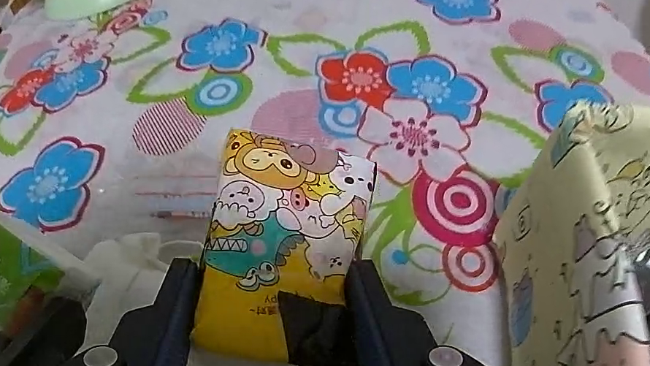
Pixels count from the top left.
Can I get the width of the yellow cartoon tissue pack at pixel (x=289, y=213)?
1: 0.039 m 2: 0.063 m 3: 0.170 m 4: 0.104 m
1

